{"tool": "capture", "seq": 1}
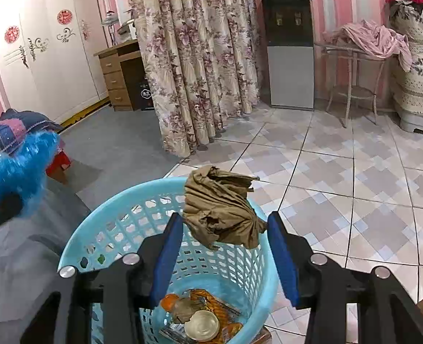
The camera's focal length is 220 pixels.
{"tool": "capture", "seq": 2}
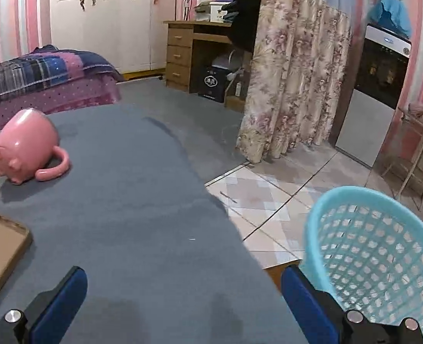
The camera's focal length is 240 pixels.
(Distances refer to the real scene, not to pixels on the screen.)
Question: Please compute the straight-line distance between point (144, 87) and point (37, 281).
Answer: The straight-line distance between point (144, 87) and point (37, 281) is 2.55 m.

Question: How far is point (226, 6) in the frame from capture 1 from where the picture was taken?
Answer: The camera sees point (226, 6) in the frame from capture 1 at a depth of 1.07 m.

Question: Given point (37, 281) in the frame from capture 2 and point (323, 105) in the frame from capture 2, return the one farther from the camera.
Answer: Between point (37, 281) in the frame from capture 2 and point (323, 105) in the frame from capture 2, the more distant from the lens is point (323, 105) in the frame from capture 2.

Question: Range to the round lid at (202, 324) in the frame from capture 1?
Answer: The camera is separated from the round lid at (202, 324) in the frame from capture 1 by 0.32 m.

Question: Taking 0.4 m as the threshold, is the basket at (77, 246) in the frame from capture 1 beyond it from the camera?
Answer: no

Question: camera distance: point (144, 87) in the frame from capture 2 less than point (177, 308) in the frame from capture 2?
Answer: no

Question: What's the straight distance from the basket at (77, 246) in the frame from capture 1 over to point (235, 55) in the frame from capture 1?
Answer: The straight-line distance between the basket at (77, 246) in the frame from capture 1 and point (235, 55) in the frame from capture 1 is 1.37 m.

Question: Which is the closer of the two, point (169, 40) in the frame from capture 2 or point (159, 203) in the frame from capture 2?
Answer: Looking at point (169, 40) in the frame from capture 2 and point (159, 203) in the frame from capture 2, the camera sits closer to point (159, 203) in the frame from capture 2.

